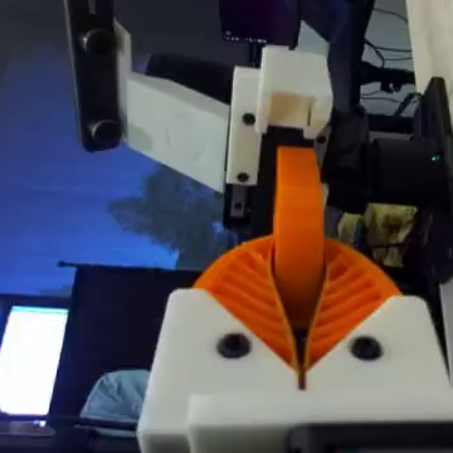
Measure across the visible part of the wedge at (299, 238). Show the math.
Physical size ~ 1.9 cm
Endpoints: (273, 238), (325, 238)
Apparent size = 325 - 273 = 52 px
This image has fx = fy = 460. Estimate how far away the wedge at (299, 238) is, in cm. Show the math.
Distance = focal length * physical size / apparent size = 460 * 1.9 / 52 = 16.8 cm
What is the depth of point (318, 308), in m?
0.161
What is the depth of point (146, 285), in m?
1.956
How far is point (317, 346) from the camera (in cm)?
14.8
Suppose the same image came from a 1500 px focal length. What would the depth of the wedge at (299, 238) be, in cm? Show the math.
Distance = focal length * physical size / apparent size = 1500 * 1.9 / 52 = 54.8 cm
